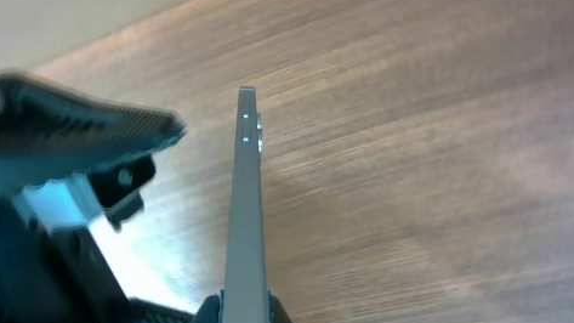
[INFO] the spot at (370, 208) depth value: 13.5 in
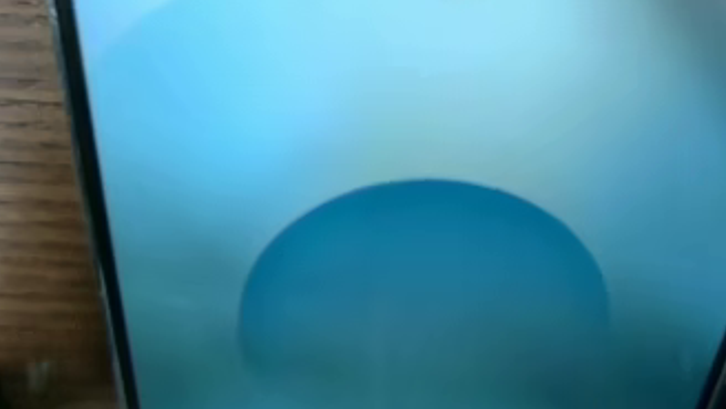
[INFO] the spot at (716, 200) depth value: 2.8 in
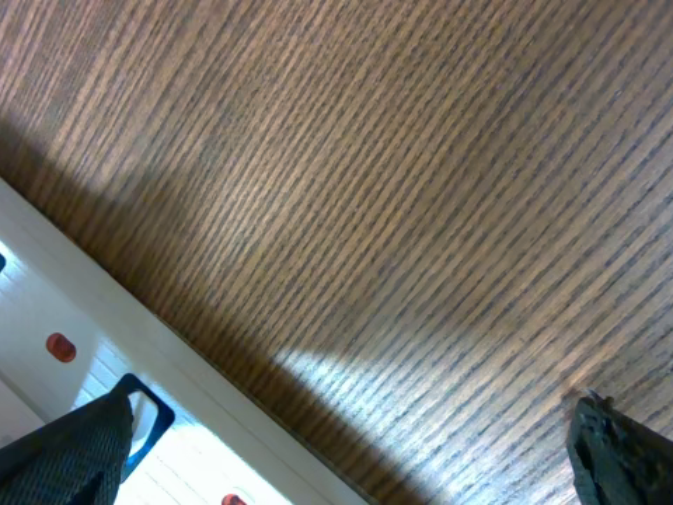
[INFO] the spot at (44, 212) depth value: 5.0 in
